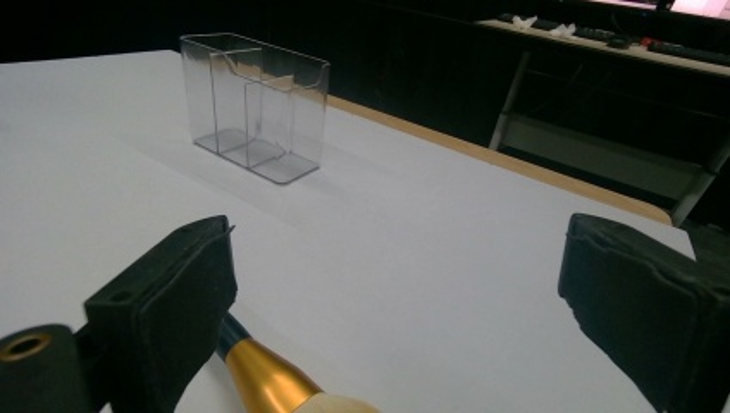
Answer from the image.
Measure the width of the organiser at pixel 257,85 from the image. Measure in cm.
13.5cm
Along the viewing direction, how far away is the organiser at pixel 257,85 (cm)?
30.5cm
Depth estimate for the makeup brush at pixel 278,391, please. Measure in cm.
15.6cm
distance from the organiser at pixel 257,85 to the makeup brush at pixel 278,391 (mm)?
237mm
